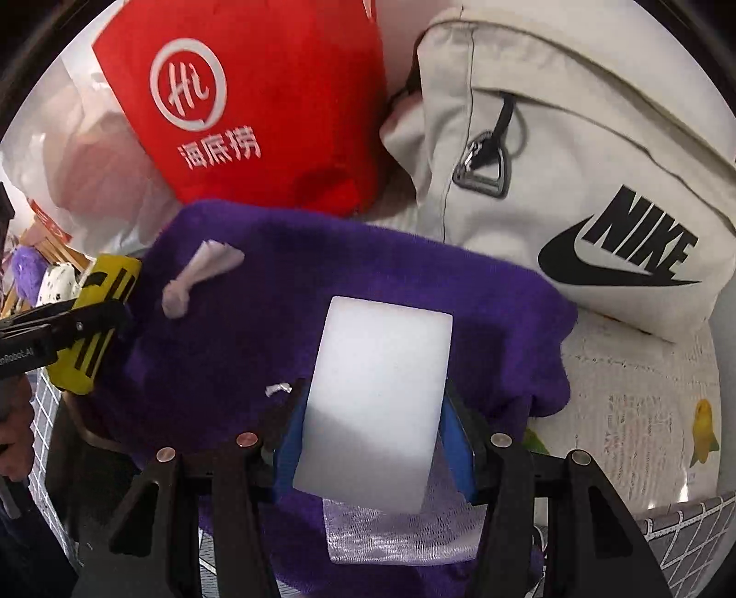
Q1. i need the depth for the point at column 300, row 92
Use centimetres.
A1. The point at column 300, row 92 sits about 13 centimetres away.

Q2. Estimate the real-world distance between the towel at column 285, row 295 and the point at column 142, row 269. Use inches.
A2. ~6 inches

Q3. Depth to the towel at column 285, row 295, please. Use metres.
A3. Close to 0.20 metres.

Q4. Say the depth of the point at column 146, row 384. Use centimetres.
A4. Depth: 17 centimetres.

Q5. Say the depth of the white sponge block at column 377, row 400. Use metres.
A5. Its depth is about 0.10 metres.

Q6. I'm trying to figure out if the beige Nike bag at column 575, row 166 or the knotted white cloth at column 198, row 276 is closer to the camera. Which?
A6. Closer: the beige Nike bag

